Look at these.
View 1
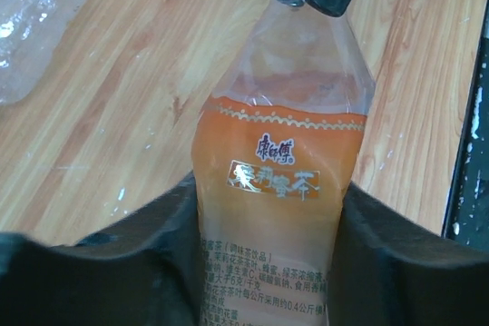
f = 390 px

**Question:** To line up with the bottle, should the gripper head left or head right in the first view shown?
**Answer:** left

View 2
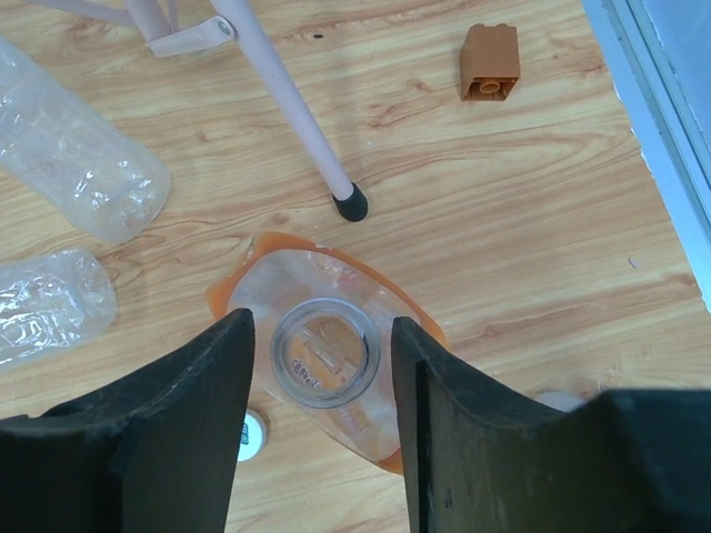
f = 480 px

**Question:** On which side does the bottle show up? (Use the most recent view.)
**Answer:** left

